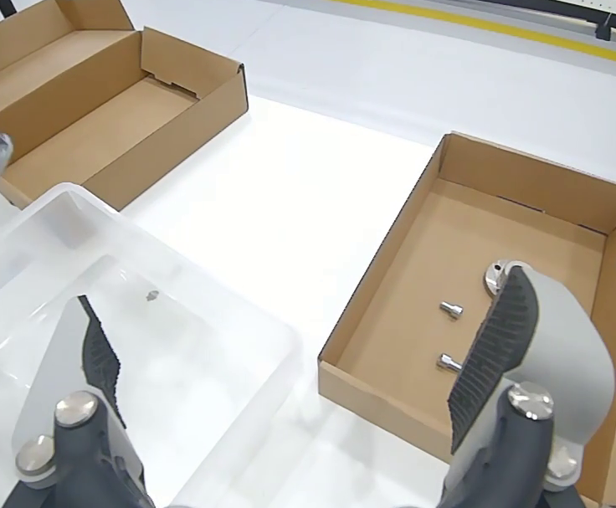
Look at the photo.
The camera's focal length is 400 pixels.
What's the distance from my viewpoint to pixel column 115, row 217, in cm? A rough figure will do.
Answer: It's 37cm away.
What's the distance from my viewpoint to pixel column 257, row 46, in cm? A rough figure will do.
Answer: It's 150cm away.
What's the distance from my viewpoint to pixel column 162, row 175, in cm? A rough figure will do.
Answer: It's 51cm away.
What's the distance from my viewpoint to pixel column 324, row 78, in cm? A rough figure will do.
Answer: It's 138cm away.
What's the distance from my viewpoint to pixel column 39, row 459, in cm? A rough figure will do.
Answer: It's 7cm away.
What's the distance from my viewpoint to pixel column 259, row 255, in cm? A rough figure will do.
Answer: It's 43cm away.
